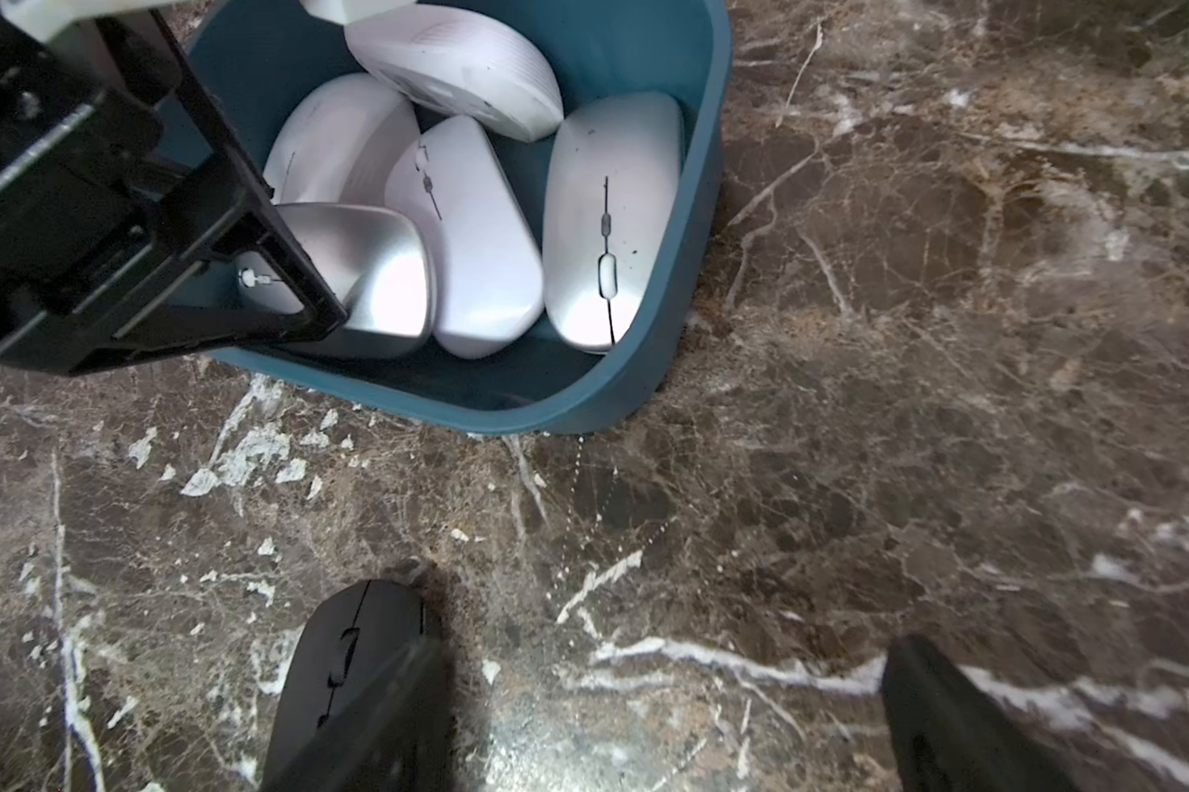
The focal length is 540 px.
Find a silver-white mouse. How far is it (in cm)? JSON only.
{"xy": [613, 176], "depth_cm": 21.1}
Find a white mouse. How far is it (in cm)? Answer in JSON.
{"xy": [447, 186], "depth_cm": 23.1}
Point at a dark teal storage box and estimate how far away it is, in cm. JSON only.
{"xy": [624, 14], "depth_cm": 20.8}
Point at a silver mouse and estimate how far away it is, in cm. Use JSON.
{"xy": [366, 247], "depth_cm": 20.9}
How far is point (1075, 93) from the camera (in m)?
0.20
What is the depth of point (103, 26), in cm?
12.8
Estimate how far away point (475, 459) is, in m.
0.22
